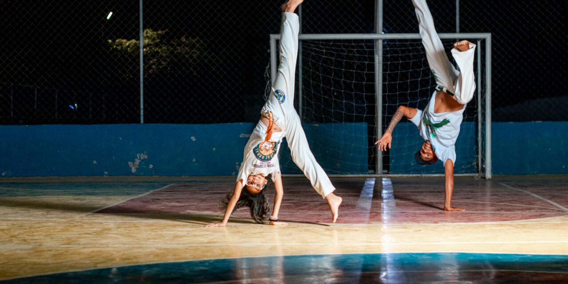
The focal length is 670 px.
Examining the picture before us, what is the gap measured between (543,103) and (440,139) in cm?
1152

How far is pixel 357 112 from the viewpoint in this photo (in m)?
18.8

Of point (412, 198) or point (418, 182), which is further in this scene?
point (418, 182)

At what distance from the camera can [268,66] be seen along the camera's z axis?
489 inches

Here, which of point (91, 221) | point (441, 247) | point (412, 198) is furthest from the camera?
point (412, 198)

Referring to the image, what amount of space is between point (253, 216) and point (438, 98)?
2729mm

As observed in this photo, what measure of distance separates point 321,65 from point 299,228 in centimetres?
757

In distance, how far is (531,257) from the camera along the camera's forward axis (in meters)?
4.89

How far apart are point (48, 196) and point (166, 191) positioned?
5.59 feet

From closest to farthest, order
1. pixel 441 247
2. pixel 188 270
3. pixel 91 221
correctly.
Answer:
pixel 188 270
pixel 441 247
pixel 91 221

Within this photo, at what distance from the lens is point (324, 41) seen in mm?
13859

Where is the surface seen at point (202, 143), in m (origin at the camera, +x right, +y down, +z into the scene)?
(-1.63, 0.04, 13.34)

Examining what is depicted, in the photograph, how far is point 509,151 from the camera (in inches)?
519

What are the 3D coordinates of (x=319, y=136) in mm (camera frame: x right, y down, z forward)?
(703, -109, 13125)

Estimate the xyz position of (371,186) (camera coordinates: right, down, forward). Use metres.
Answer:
(1.42, 0.73, 10.90)

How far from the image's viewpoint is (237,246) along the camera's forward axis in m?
5.43

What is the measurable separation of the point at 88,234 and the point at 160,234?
66 centimetres

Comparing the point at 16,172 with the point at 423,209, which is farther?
the point at 16,172

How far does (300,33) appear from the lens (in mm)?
12789

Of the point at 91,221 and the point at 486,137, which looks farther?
the point at 486,137

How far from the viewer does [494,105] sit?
1834cm

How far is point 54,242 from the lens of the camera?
5711mm

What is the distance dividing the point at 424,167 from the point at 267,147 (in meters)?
7.27
